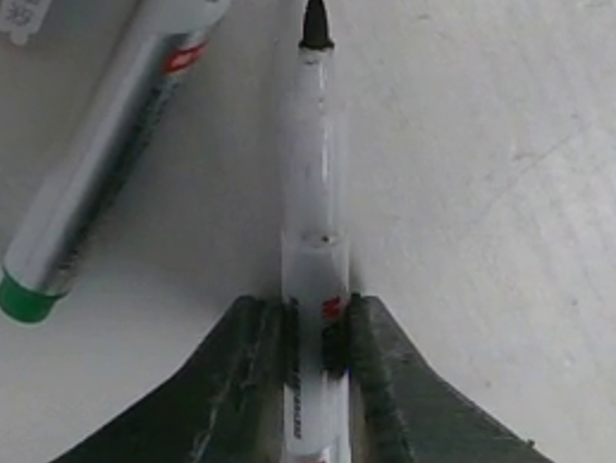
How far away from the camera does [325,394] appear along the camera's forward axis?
15.2 cm

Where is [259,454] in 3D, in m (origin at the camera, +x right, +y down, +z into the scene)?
(-0.005, 0.024, 0.104)

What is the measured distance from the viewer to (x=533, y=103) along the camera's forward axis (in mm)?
133

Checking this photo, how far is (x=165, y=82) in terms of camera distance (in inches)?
4.69

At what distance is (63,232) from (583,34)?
7.7 cm

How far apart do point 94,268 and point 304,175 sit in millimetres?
37

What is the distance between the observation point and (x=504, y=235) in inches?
5.78

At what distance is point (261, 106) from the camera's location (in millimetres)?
130

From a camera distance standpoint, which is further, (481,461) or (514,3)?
(514,3)

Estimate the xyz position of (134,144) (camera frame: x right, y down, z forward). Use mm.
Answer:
(-23, -12, 125)

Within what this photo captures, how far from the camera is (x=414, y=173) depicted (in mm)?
139

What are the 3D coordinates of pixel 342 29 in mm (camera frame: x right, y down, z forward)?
(5, -27, 125)

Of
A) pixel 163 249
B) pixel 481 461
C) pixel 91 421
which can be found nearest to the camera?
pixel 481 461

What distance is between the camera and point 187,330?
15.5 cm

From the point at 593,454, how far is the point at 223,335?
9.2 cm

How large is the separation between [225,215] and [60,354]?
40 mm

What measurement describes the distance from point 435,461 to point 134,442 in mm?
28

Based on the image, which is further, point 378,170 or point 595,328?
point 595,328

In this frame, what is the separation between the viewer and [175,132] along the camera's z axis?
132mm

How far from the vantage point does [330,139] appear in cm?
13.1

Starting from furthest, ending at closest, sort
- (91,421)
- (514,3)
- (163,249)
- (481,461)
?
(91,421) → (163,249) → (514,3) → (481,461)
